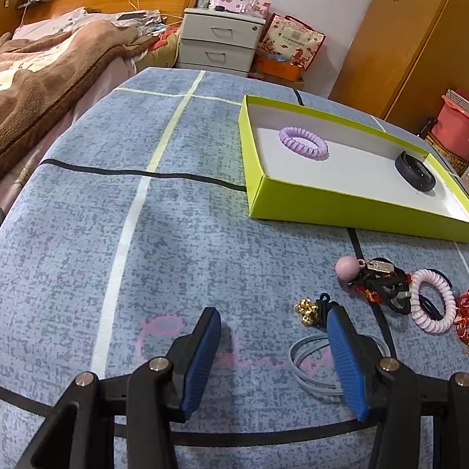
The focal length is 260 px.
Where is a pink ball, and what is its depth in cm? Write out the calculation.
Location: (349, 266)
Opposite edges: (342, 280), (352, 256)
Apparent span = sqrt((352 - 342)**2 + (280 - 256)**2) = 26 px
True span ~ 1.6 cm
Distance from the camera = focal length * true span / apparent span = 260 * 1.6 / 26 = 16.0 cm
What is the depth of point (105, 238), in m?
0.129
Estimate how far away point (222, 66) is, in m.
1.089
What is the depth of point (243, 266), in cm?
15.0
